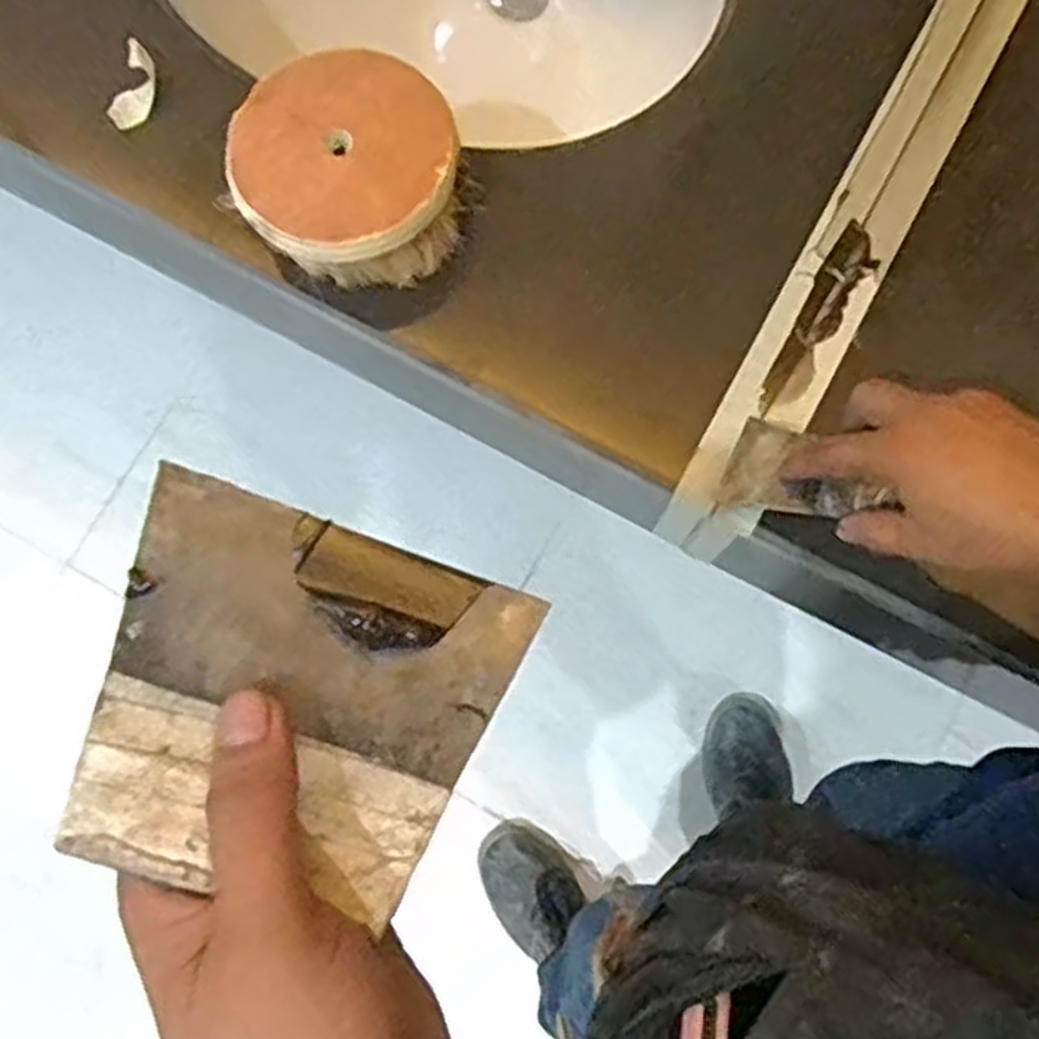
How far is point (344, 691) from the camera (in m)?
0.246
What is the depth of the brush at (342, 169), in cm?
57.6
